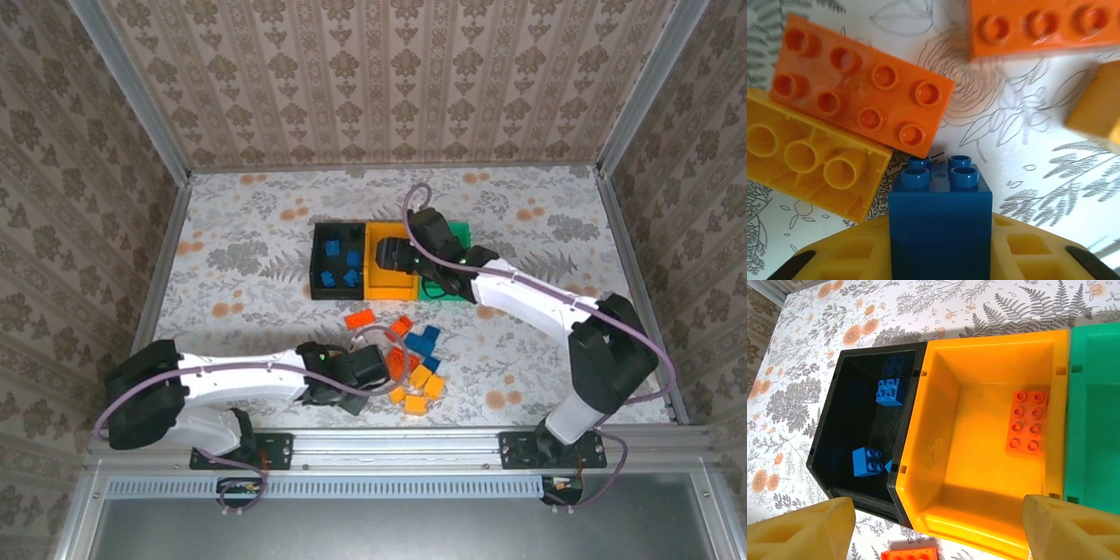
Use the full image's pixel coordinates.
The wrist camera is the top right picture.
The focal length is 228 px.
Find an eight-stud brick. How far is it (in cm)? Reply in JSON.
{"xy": [863, 93], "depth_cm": 8.4}
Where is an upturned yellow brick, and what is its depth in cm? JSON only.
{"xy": [805, 157], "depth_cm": 8.9}
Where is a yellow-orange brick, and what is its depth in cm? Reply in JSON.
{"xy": [1096, 108], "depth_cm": 8.7}
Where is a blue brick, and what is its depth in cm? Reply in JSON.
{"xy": [939, 216], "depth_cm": 7.0}
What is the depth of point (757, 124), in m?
0.083
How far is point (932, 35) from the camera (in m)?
0.096
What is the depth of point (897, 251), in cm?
7.2
